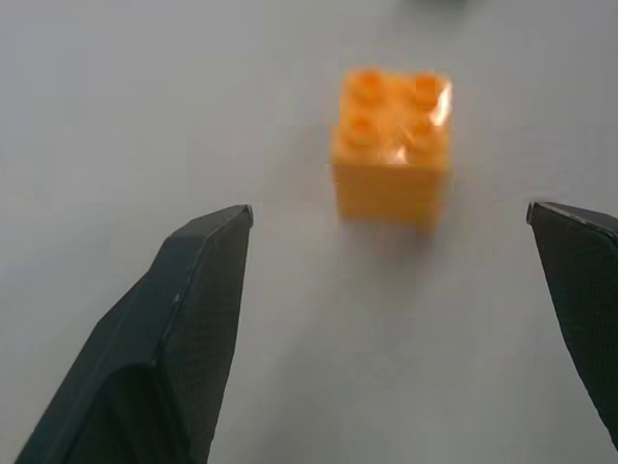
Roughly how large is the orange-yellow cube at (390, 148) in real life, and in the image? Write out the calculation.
Actual size ≈ 4.4 cm
Edges: (386, 220), (396, 73)
Size in pixels = √((396 − 386)² + (220 − 73)²) = 147 px
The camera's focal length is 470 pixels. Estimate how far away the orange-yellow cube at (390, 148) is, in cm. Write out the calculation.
Distance from the camera = focal length × actual size / size in pixels = 470 × 4.4 / 147 = 14.1 cm
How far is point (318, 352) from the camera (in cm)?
12.3
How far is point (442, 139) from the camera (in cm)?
12.5
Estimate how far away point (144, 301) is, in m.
0.06
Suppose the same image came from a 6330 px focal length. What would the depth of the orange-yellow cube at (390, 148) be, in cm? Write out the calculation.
Distance from the camera = focal length × actual size / size in pixels = 6330 × 4.4 / 147 = 189.5 cm
